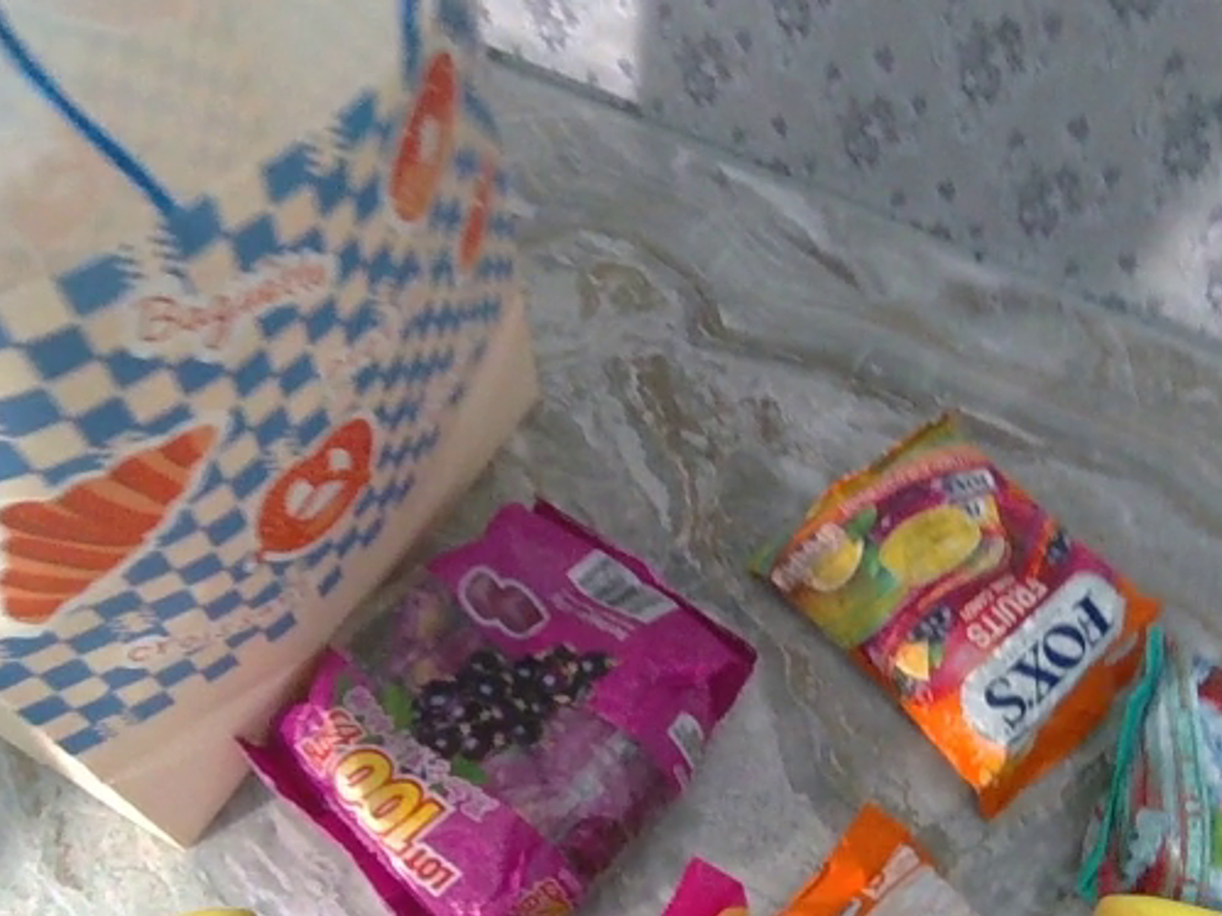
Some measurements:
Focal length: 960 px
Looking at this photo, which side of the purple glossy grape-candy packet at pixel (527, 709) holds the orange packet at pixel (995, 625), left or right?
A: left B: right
B

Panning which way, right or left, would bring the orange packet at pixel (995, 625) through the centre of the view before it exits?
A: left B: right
B

